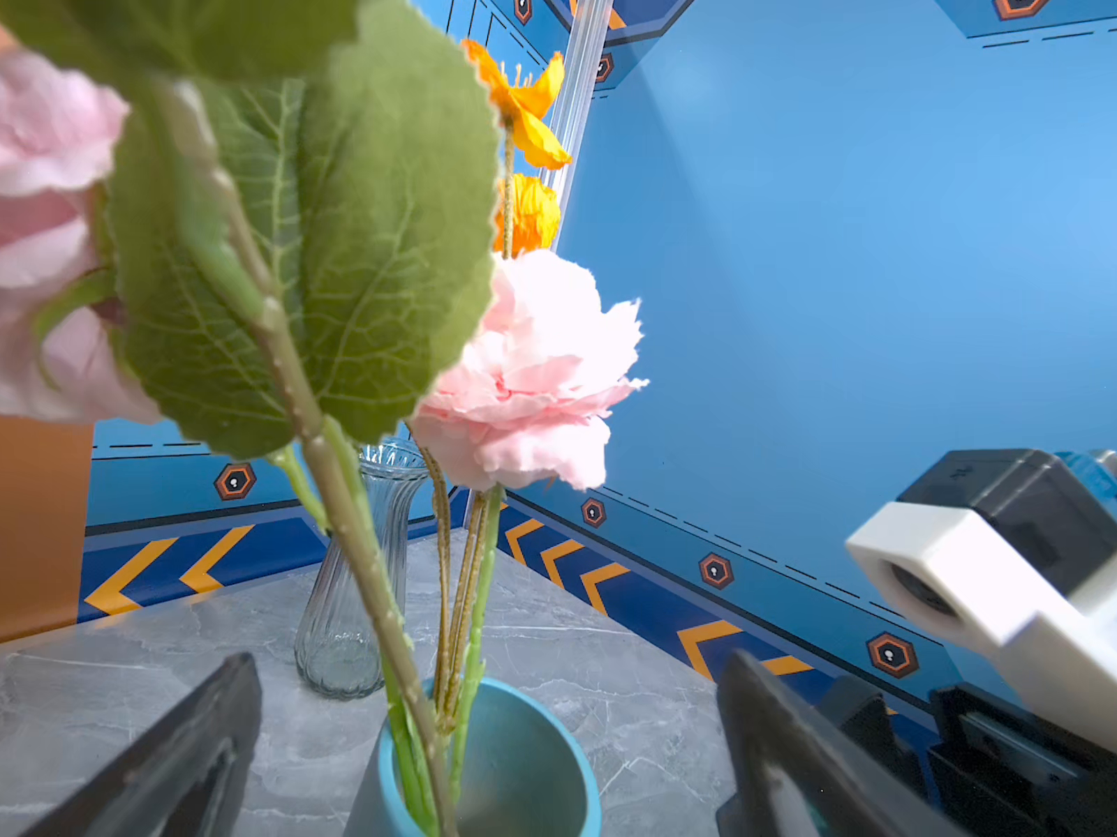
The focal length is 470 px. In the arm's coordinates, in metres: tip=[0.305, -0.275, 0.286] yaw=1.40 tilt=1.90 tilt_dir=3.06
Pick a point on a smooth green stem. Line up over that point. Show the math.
Smooth green stem: at (459, 742)
Spot straight below the gripper: below the picture
Offset right in the picture ≈ 0.007 m
Offset up in the picture ≈ 0.062 m
Picture right, in the arm's axes = (cos(yaw), sin(yaw)) = (cos(1.40), sin(1.40)) = (0.170, 0.985)
Picture up, in the arm's axes = (-sin(yaw), cos(yaw)) = (-0.985, 0.170)
Move = offset right * picture right + offset up * picture up = 0.007 * (0.170, 0.985) + 0.062 * (-0.985, 0.170) = (-0.060, 0.017) m
Target = tip + move = (0.305, -0.275) + (-0.060, 0.017) = (0.245, -0.258) m
Distance to move = sqrt((-0.060)^2 + 0.017^2) = 0.062 m
Lined up to begin with (within 0.02 m)? 0.062 >= 0.02, so no
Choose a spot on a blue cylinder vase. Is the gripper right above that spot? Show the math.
Blue cylinder vase: at (529, 782)
Spot straight below the gripper: below the picture
Offset right in the picture ≈ 0.034 m
Offset up in the picture ≈ 0.062 m
Picture right, in the arm's axes = (cos(yaw), sin(yaw)) = (cos(1.40), sin(1.40)) = (0.170, 0.985)
Picture up, in the arm's axes = (-sin(yaw), cos(yaw)) = (-0.985, 0.170)
Move = offset right * picture right + offset up * picture up = 0.034 * (0.170, 0.985) + 0.062 * (-0.985, 0.170) = (-0.055, 0.044) m
Target = tip + move = (0.305, -0.275) + (-0.055, 0.044) = (0.250, -0.231) m
Distance to move = sqrt((-0.055)^2 + 0.044^2) = 0.070 m
Lined up (within 0.02 m)? 0.070 >= 0.02, so no
